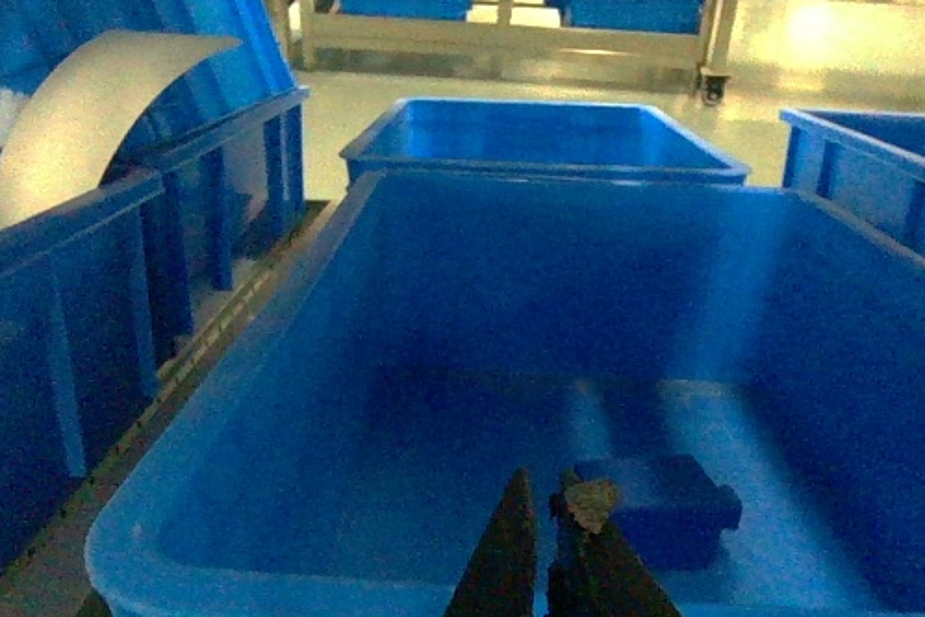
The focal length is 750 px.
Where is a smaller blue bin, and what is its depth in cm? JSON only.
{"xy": [542, 138], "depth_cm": 96.8}
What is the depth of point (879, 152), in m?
0.71
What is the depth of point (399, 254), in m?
0.55
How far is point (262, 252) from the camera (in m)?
0.81
